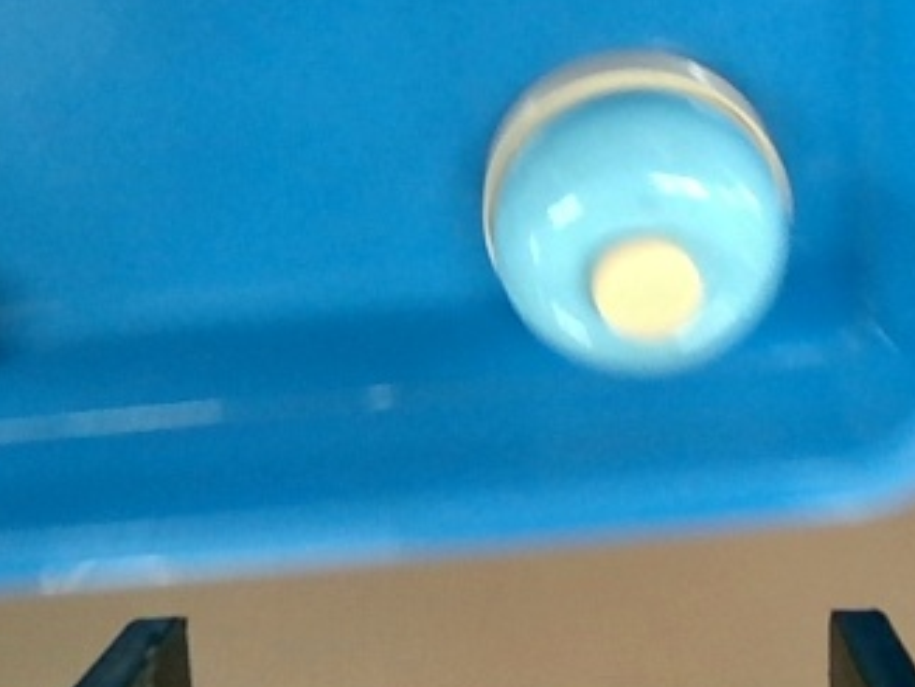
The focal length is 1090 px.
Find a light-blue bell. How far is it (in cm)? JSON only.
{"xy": [635, 208], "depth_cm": 20.0}
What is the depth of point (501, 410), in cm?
25.3
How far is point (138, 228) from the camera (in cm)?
24.0
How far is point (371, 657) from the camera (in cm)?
30.4
